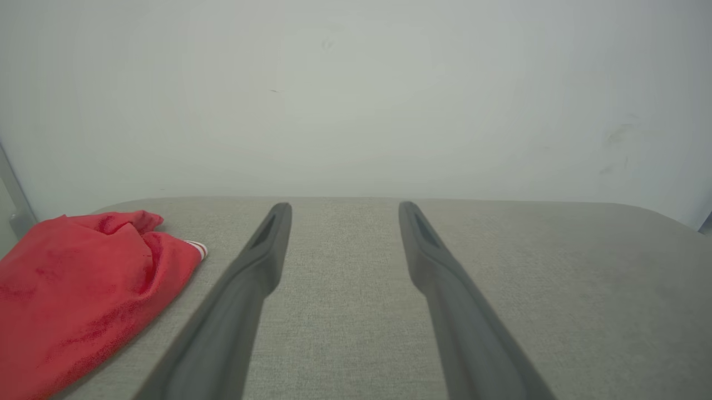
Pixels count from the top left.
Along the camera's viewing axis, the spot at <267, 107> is 56.5 centimeters out.
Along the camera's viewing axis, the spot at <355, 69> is 54.9 centimeters out.
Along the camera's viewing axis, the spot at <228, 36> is 50.4 centimeters out.
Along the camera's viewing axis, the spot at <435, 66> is 56.1 centimeters out.
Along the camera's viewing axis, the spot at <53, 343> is 18.4 centimeters out.
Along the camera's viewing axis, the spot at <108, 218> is 28.0 centimeters out.
